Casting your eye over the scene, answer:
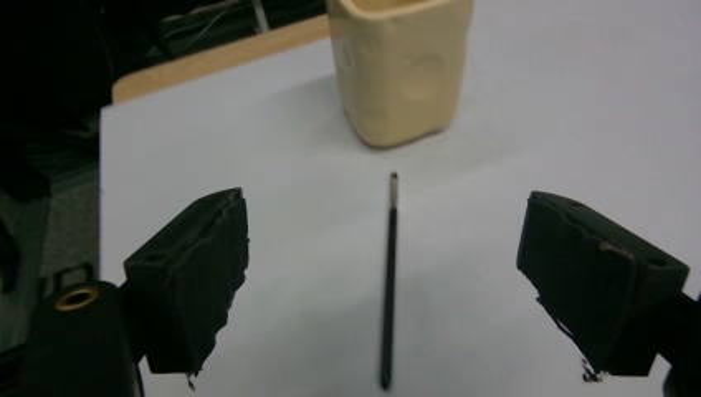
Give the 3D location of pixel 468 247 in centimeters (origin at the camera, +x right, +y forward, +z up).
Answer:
(7.7, 23.5, -3.2)

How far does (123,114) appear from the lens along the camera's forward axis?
14.20 inches

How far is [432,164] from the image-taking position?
28.1cm

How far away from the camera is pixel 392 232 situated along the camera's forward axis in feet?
0.809

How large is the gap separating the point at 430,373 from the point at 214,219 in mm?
160

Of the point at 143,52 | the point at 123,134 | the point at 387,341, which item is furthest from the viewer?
the point at 143,52

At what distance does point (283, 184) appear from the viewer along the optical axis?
0.283 metres

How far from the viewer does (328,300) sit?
0.222m

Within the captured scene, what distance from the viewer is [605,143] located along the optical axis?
10.93 inches

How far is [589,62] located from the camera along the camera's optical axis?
0.342 metres

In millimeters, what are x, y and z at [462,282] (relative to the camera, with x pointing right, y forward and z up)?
(69, 221, -51)

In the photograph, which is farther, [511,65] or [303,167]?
[511,65]

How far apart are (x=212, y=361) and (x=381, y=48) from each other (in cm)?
21.0

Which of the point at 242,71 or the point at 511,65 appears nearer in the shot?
the point at 511,65

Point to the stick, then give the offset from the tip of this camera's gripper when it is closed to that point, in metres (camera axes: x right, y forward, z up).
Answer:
(389, 282), offset (0.015, 0.112, -0.045)

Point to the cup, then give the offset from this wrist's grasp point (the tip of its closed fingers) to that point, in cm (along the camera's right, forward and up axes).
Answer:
(400,68), offset (2.3, 11.9, 9.2)

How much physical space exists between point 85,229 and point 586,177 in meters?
1.310

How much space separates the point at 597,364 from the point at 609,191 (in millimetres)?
227

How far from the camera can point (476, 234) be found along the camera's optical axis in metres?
0.240
